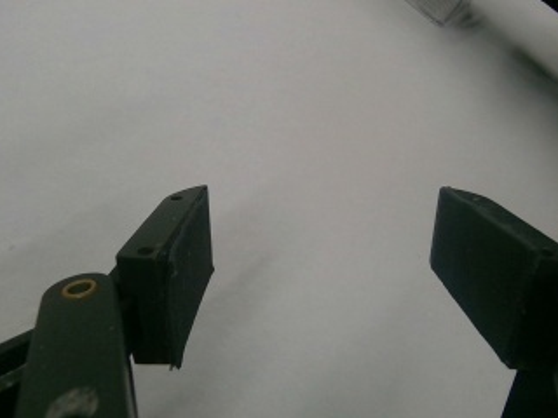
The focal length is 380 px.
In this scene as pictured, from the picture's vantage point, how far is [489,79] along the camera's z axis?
12.38 inches

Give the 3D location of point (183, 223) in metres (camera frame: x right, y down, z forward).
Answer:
(-0.021, 0.003, 0.086)

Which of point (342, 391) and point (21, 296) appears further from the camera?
point (342, 391)

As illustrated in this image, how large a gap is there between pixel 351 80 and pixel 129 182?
0.523 ft

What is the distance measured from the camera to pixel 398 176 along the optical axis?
22.0cm

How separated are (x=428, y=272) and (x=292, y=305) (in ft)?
0.259

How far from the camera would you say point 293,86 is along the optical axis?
0.227 m

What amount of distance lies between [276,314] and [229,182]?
0.213 ft

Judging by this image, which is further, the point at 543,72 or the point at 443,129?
the point at 543,72

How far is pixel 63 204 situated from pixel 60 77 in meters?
0.068

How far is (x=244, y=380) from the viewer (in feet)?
0.457

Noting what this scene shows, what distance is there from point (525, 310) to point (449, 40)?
0.315 meters

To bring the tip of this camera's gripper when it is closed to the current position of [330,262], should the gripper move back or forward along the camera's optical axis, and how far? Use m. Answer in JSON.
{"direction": "forward", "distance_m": 0.065}

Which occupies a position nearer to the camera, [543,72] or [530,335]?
[530,335]

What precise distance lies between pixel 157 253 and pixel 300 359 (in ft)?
0.323

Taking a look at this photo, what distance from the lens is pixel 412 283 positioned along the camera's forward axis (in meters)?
0.186

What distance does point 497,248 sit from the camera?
0.265 feet

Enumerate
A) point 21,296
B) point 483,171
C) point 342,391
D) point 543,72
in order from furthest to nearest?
point 543,72
point 483,171
point 342,391
point 21,296

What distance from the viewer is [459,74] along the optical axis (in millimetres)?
302

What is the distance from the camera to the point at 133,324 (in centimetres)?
7.3

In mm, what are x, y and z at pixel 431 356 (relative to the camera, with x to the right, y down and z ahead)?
(69, 67, 170)

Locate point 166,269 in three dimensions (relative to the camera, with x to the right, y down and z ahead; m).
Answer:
(-0.021, 0.011, 0.072)

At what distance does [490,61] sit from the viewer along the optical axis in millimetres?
331

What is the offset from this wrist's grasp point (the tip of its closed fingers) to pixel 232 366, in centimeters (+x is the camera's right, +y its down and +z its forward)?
(-2.9, 5.6, 2.9)

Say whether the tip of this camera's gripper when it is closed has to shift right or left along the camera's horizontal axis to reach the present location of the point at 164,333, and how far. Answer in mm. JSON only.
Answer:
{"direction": "left", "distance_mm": 34}

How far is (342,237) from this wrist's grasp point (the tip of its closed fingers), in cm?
7.7

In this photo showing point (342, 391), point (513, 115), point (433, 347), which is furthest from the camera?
point (513, 115)
